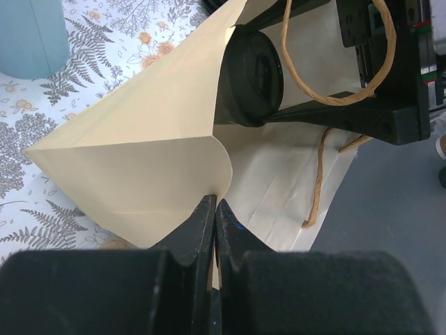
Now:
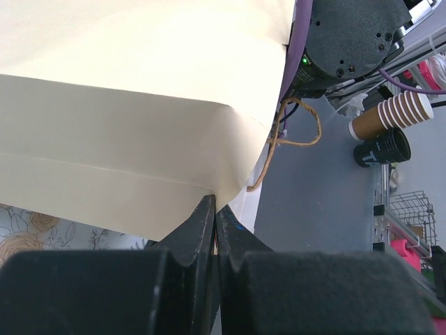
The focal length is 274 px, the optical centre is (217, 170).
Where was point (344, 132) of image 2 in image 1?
[429, 150]
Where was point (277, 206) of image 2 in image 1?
[340, 230]
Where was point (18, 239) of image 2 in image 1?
[113, 243]
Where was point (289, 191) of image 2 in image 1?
[355, 215]
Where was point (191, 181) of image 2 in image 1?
hidden
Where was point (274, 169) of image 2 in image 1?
[341, 191]
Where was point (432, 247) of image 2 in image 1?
out of view
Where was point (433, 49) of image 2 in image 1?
out of view
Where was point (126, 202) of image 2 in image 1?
hidden
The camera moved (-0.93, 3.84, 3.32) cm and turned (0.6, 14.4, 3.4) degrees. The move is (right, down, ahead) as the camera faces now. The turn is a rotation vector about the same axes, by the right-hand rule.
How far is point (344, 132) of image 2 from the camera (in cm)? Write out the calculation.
Same point in image 1: (429, 150)
Lens distortion: small
Corrected for the turn = (429, 150) rotated by (-0.6, -14.4, -3.4) degrees = (334, 147)
Shift in y = 147 − 132 = 15 px
Pixels from centre = 147 − 170 = -23 px
Depth = (focal length × move down − pixels from centre × move ahead) / shift = (274 × 3.84 − (-23) × 3.32) / 15 = (1052.16 − (-76.36)) / 15 = 1128.52 / 15 = 75.2 cm
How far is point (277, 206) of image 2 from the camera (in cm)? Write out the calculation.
Same point in image 1: (340, 230)
Lens distortion: small
Corrected for the turn = (340, 230) rotated by (-0.6, -14.4, -3.4) degrees = (267, 223)
Shift in y = 223 − 206 = 17 px
Pixels from centre = 223 − 170 = 53 px
Depth = (focal length × move down − pixels from centre × move ahead) / shift = (274 × 3.84 − 53 × 3.32) / 17 = (1052.16 − 175.96) / 17 = 876.2 / 17 = 51.5 cm
